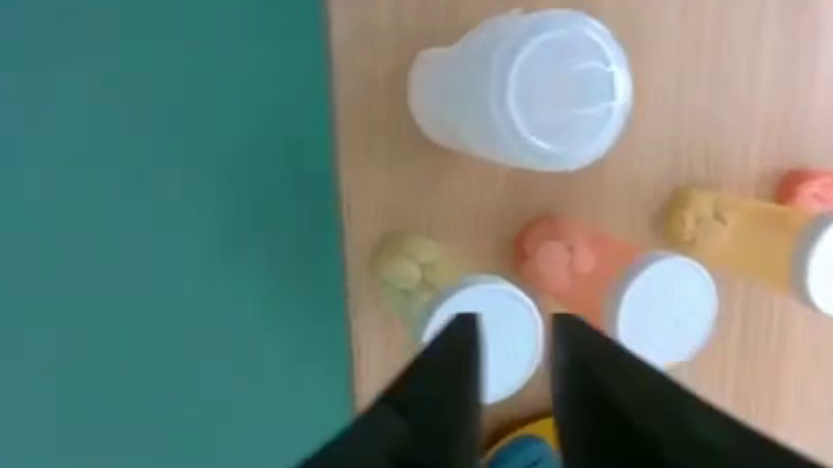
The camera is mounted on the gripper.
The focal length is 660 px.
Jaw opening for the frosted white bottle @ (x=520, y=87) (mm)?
Approximately 30 mm.
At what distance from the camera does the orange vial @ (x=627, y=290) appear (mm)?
Approximately 139 mm.
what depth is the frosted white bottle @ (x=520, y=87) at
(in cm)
Approximately 12.4 cm.
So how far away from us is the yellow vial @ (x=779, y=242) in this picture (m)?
Approximately 0.166 m.
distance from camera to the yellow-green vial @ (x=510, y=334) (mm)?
Approximately 131 mm.
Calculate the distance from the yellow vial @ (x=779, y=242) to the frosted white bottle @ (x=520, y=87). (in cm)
Approximately 8.6 cm.
